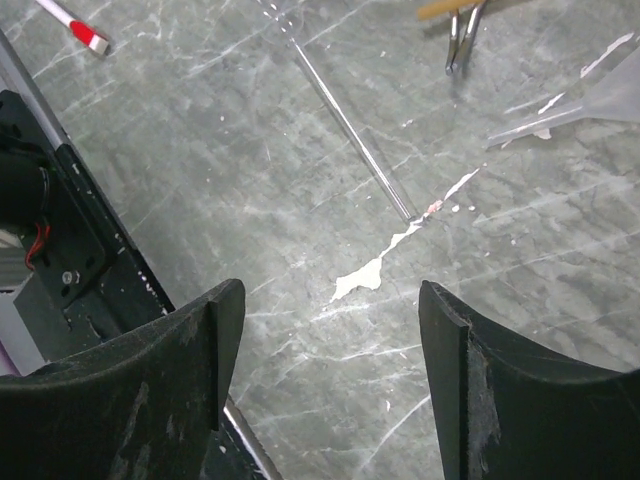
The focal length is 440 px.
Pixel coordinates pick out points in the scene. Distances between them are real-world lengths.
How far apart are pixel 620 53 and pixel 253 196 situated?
0.743 ft

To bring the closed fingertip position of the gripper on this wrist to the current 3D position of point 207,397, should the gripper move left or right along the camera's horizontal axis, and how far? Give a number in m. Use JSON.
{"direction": "left", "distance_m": 0.033}

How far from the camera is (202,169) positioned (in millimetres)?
317

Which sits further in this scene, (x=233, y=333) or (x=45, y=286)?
(x=45, y=286)

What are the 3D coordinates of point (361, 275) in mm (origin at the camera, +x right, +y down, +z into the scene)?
(25, 22, 263)

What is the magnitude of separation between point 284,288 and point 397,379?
0.299 ft

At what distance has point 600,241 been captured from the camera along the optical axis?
210 mm

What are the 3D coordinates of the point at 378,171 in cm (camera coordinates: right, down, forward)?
(3.5, -4.1, 26.0)

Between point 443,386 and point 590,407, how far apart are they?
0.064 metres

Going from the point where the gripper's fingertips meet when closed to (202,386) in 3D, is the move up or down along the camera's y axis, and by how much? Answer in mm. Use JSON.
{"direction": "down", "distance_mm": 19}

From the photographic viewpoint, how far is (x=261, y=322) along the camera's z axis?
29.1 centimetres

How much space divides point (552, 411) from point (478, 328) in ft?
0.148

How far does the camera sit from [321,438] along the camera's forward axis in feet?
0.886

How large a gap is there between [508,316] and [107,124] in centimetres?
33.1

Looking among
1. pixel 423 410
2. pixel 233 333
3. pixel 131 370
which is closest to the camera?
pixel 131 370

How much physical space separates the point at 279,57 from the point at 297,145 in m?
0.063

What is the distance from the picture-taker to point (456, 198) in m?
0.241

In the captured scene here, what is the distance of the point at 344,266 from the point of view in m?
0.268

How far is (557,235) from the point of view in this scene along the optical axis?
21.9cm

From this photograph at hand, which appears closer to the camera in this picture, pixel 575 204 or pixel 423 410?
pixel 575 204

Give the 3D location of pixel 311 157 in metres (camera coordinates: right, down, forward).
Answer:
(-0.005, -0.053, 0.281)

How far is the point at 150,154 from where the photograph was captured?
338 millimetres

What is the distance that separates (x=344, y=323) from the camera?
26.7 centimetres

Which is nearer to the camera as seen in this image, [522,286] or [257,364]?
[522,286]

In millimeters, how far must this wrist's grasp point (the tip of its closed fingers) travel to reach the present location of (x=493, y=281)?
122

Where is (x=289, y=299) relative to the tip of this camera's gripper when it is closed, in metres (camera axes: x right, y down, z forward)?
(-0.023, 0.021, 0.134)

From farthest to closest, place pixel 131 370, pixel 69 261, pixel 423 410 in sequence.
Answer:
pixel 69 261
pixel 423 410
pixel 131 370
